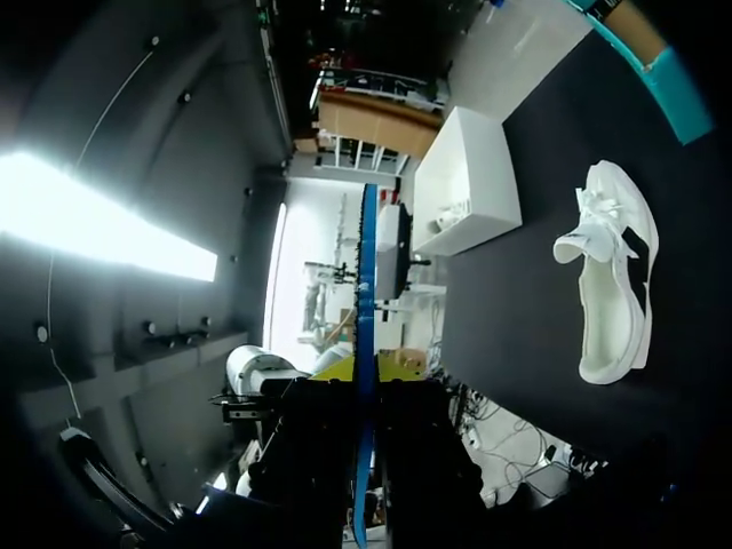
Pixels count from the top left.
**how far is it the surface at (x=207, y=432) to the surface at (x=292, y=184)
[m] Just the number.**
5.35

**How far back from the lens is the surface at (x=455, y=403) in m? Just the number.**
1.68

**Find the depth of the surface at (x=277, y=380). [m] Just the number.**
0.22

